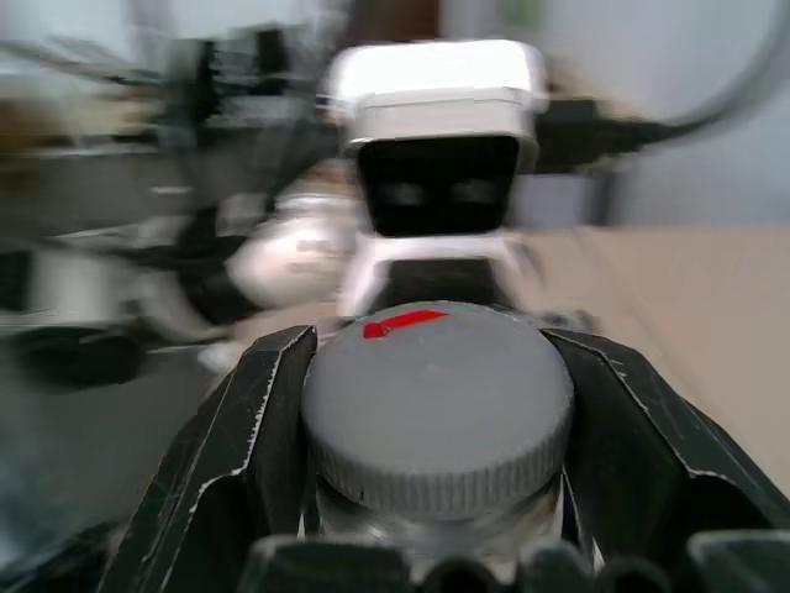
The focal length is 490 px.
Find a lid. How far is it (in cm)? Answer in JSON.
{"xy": [437, 404], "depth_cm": 7.8}
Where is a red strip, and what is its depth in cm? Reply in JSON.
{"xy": [379, 328], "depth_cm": 9.6}
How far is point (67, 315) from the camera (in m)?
0.233
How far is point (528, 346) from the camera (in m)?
0.087
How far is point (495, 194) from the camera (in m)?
0.132
